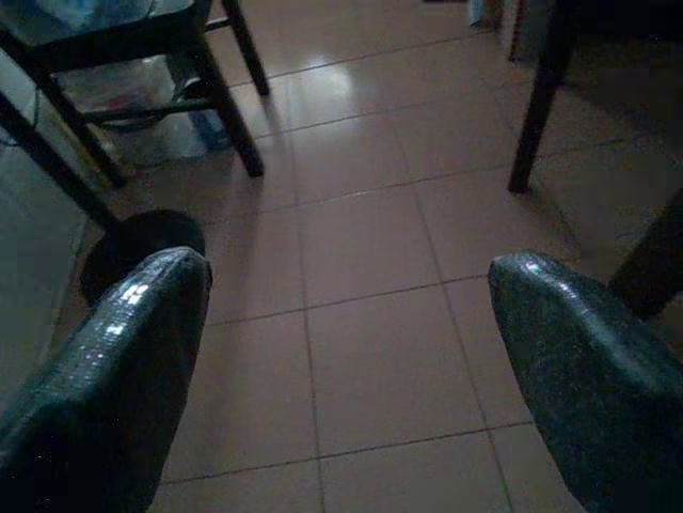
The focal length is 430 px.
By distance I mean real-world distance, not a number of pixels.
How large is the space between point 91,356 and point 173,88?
1151 millimetres

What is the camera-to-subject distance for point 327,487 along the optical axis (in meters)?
0.69

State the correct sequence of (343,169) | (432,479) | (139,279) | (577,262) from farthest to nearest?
(343,169), (577,262), (432,479), (139,279)

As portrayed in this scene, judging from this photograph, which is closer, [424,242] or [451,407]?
[451,407]

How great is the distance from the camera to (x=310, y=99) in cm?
120.6

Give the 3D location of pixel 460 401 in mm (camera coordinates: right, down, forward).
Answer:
(197, 249, 726)

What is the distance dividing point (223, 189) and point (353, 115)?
38.7 centimetres

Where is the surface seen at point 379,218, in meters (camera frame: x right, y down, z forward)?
(0.080, -0.073, 0.943)

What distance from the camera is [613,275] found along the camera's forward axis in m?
0.79

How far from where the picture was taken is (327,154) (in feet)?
3.53

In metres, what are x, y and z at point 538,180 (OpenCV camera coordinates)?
(0.417, -0.154, 0.923)

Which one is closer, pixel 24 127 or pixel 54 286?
pixel 24 127

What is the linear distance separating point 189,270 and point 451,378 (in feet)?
2.39

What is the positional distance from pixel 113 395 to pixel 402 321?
78.2 cm

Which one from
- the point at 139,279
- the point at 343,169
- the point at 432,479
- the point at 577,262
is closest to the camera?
the point at 139,279

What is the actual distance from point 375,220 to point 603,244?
0.45m

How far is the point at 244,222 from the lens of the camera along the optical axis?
100.5 cm

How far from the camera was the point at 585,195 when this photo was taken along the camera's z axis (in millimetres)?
886

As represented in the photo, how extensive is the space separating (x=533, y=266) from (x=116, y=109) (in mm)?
1053

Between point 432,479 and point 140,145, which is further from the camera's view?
point 140,145

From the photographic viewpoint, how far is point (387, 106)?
3.717ft

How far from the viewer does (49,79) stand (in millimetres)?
858

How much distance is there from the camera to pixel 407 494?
0.67 meters
